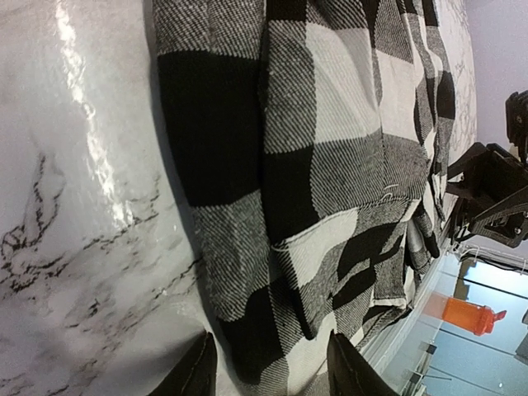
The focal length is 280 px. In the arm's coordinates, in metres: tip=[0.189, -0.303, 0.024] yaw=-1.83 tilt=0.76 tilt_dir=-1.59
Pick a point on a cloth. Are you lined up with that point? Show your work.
Cloth: at (308, 110)
Going straight down, the gripper lands at: (259, 339)
Error right in the image ≈ 0.013 m
Error up in the image ≈ 0.081 m
Image right, in the arm's axes = (cos(yaw), sin(yaw)) = (cos(-1.83), sin(-1.83)) = (-0.256, -0.967)
Image up, in the arm's axes = (-sin(yaw), cos(yaw)) = (0.967, -0.256)
Move = error right × image right + error up × image up = 0.013 × (-0.256, -0.967) + 0.081 × (0.967, -0.256) = (0.075, -0.033) m
Goal = tip + move = (0.189, -0.303) + (0.075, -0.033) = (0.264, -0.336) m
Length of the move = √(0.075² + (-0.033)²) = 0.082 m
Lined up (within 0.02 m)? 0.082 ≥ 0.02, so no
